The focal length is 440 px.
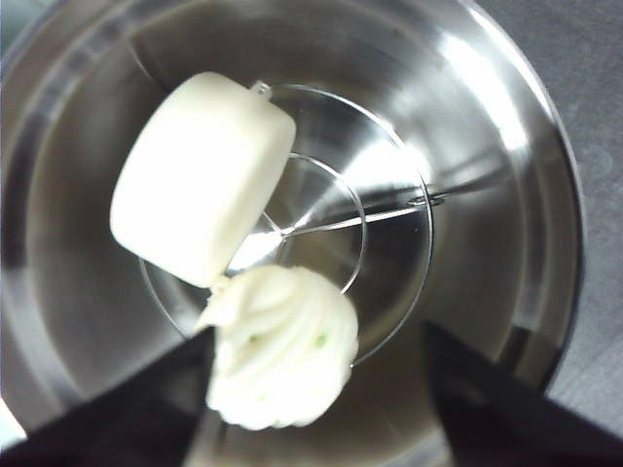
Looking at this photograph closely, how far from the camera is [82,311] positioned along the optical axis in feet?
0.426

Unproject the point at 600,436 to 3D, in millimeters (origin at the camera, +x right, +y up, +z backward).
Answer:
(44, -32, -69)

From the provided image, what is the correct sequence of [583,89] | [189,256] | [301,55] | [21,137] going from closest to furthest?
[21,137] → [189,256] → [301,55] → [583,89]

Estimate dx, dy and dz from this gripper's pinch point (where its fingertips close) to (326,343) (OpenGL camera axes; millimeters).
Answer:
(1, -6, -18)

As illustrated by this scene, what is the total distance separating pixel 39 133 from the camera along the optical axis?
108 millimetres

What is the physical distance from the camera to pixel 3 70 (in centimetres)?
9.1

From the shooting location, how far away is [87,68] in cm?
10.9

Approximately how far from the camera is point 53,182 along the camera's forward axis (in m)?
0.117

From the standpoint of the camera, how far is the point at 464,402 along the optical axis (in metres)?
0.095

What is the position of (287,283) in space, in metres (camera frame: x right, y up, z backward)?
(-0.011, -0.017, -0.148)

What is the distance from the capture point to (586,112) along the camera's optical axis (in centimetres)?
23.3

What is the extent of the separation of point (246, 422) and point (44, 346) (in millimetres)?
66

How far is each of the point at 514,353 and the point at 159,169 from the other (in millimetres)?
104

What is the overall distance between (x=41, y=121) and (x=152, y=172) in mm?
28

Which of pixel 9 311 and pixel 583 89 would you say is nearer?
pixel 9 311

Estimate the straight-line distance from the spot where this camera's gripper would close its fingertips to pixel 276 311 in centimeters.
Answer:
2.7

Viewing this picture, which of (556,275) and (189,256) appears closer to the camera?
(556,275)

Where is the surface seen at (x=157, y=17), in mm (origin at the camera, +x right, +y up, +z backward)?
(-43, 57, -117)

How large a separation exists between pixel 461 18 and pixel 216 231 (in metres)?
0.080

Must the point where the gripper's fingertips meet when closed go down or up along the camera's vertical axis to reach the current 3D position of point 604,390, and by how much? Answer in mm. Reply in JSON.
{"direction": "down", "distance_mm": 61}

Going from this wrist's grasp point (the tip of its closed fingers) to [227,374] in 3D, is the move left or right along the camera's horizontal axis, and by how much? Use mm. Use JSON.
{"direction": "left", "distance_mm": 31}

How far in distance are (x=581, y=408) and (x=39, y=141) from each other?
0.956 ft

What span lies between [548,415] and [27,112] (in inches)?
4.94

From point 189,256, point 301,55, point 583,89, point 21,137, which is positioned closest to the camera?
point 21,137

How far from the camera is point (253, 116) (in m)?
0.116

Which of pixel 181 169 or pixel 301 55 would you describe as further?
pixel 301 55

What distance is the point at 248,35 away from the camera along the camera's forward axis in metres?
0.147
